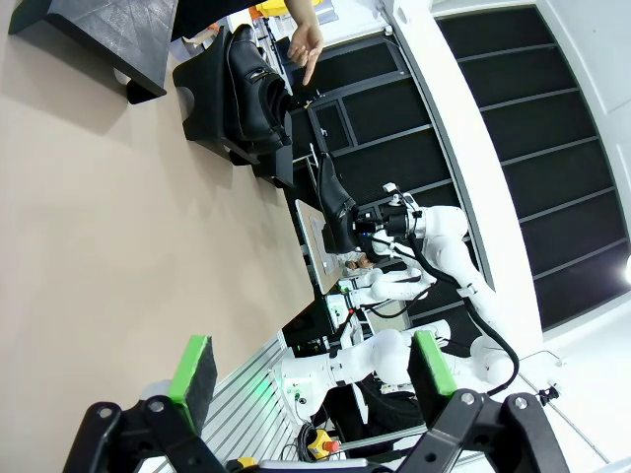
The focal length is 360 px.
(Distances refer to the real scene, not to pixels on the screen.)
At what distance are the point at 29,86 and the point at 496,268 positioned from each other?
4590 mm

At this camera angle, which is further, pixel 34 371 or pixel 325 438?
pixel 325 438

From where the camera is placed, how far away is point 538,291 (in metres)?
3.99

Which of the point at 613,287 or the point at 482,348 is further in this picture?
the point at 613,287

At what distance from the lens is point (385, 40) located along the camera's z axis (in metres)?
4.88

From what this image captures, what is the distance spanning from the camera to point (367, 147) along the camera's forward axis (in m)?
4.77

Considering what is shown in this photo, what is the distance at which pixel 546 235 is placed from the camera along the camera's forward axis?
403.5cm

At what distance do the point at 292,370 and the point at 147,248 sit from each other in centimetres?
74.1

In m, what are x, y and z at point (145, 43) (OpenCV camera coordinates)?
(-0.203, -0.238, 0.350)

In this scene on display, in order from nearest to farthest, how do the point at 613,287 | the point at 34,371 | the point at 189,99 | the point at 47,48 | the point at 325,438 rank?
the point at 34,371, the point at 47,48, the point at 189,99, the point at 325,438, the point at 613,287

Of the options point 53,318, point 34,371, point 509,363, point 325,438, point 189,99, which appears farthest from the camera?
point 325,438

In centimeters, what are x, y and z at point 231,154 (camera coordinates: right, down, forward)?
(-18.9, -19.9, 77.9)

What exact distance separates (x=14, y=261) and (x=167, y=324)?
0.21m

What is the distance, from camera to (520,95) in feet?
13.89

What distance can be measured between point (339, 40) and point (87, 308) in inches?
226.52

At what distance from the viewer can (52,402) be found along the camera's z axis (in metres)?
0.20

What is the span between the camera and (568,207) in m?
4.00

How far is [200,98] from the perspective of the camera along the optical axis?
587 mm

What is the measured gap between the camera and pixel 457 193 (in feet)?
14.69

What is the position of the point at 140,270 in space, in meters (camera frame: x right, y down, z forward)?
(-0.199, 0.033, 0.374)

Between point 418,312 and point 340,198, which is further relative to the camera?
point 418,312

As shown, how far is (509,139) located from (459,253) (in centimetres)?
426.8

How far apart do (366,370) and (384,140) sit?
420.2cm
